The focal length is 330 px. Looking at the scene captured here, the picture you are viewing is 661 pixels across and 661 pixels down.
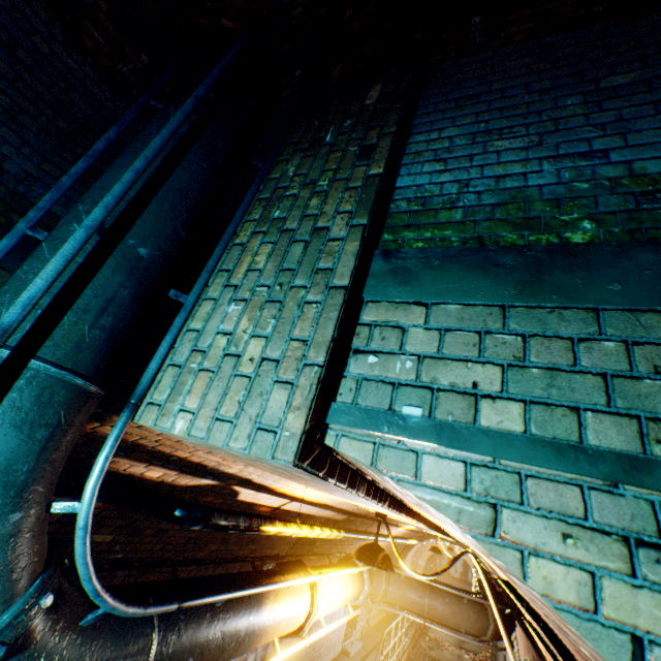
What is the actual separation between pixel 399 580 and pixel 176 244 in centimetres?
597

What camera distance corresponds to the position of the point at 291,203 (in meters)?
1.75

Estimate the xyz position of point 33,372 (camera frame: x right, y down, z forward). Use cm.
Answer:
(-95, 13, 106)

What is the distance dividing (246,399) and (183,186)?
1.02 m

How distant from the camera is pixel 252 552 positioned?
4.87 meters

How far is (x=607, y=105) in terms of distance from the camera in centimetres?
152

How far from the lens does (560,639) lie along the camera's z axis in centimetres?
208

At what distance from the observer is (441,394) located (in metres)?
1.09

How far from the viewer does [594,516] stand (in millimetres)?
815

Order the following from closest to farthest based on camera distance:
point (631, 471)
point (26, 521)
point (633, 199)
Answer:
point (631, 471) < point (26, 521) < point (633, 199)

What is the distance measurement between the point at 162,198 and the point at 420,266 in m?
1.14

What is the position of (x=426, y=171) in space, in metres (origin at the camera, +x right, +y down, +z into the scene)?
(0.49, -0.82, 1.71)

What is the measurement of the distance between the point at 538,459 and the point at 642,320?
0.55 m

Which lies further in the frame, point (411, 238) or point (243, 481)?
point (243, 481)

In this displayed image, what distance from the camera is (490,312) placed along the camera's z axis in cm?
119

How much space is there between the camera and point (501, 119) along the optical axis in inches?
67.7

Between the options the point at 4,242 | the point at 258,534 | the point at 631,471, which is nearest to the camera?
the point at 631,471

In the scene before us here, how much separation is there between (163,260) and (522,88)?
6.76ft

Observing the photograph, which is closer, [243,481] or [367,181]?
[367,181]

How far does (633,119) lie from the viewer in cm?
143

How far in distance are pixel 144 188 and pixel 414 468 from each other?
4.94 feet

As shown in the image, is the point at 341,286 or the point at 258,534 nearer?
the point at 341,286

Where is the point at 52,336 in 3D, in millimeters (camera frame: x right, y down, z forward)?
(-932, 19, 1106)
